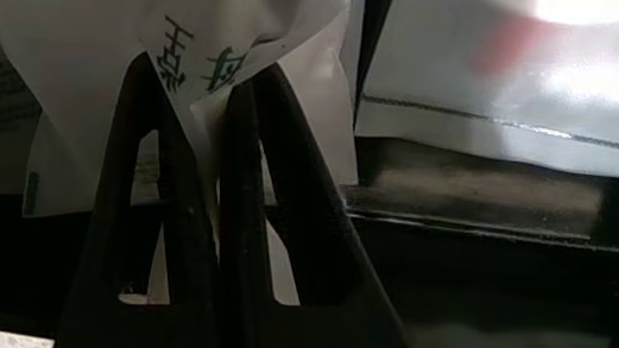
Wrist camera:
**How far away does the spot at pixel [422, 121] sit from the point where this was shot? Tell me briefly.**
In this image, the depth of the spot at pixel [422, 121] is roughly 16.2 centimetres.

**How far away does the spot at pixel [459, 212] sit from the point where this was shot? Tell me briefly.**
In this image, the depth of the spot at pixel [459, 212] is roughly 18.1 centimetres.

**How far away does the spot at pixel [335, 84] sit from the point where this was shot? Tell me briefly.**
In this image, the depth of the spot at pixel [335, 84] is roughly 15.0 centimetres.

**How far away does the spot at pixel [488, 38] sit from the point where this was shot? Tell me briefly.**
In this image, the depth of the spot at pixel [488, 38] is roughly 14.7 centimetres.

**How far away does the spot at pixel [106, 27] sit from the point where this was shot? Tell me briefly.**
In this image, the depth of the spot at pixel [106, 27] is roughly 13.3 centimetres.

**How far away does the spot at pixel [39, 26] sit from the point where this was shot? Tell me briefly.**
In this image, the depth of the spot at pixel [39, 26] is roughly 13.0 centimetres.

